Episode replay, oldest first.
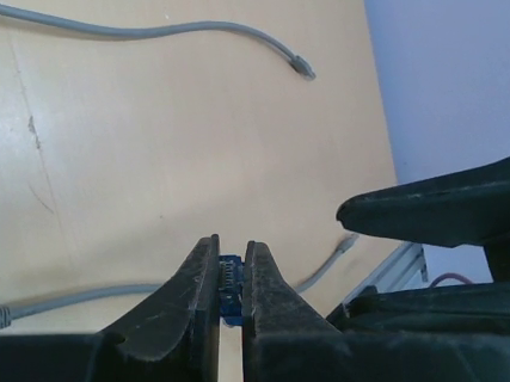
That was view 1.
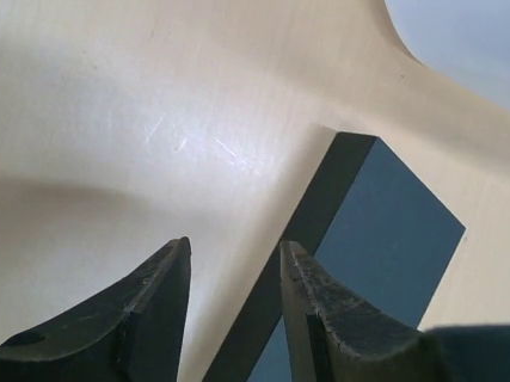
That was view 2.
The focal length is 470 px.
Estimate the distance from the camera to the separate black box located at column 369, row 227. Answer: 22.2 centimeters.
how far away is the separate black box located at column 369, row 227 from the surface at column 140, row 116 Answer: 11.7 centimeters.
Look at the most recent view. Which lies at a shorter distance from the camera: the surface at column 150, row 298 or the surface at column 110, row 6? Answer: The surface at column 150, row 298.
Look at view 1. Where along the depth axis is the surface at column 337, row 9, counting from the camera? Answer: 65.6 centimeters.
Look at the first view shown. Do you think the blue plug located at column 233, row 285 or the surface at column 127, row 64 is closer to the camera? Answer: The blue plug located at column 233, row 285.
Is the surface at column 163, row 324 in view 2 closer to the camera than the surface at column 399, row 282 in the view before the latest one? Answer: Yes.
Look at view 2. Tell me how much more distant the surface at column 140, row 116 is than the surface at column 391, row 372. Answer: 12.9 centimeters.
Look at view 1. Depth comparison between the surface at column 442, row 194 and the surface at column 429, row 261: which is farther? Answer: The surface at column 429, row 261.
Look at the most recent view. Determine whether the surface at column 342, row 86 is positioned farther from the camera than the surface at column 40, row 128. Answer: Yes.
